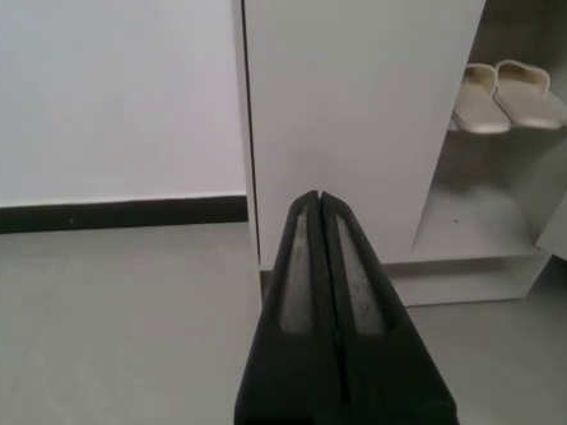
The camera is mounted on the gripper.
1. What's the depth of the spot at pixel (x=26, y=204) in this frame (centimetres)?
86.5
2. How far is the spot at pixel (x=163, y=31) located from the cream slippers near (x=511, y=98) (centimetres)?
53.7
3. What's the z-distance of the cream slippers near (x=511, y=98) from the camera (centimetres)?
61.1
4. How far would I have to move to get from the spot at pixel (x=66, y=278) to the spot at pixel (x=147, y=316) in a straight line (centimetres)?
19.8
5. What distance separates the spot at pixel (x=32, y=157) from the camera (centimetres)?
79.8
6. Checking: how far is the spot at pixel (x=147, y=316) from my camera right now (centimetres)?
75.7
